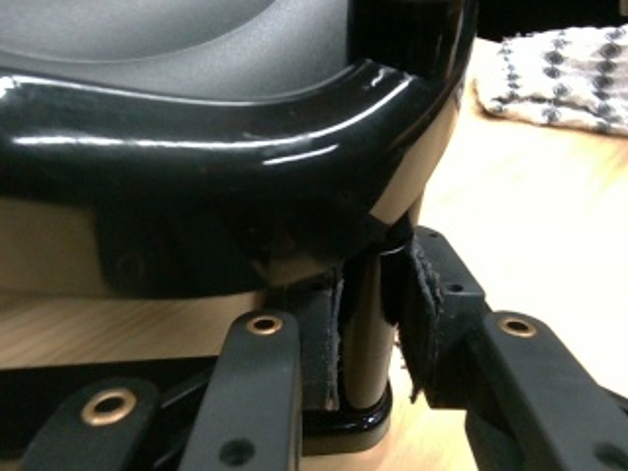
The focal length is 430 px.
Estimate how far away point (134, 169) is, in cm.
4.9
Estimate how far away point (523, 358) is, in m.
0.063
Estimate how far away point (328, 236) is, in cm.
6.1
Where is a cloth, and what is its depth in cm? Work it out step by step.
Pixel: (603, 75)
Endpoints: (603, 28), (614, 134)
Size in the image = sqrt((614 - 603)**2 + (134 - 28)**2) = 107 px
Actual size ~ 7.0 cm
Distance = focal length * actual size / size in the image = 430 * 7.0 / 107 = 28.1 cm
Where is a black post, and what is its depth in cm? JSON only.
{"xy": [366, 324], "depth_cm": 9.1}
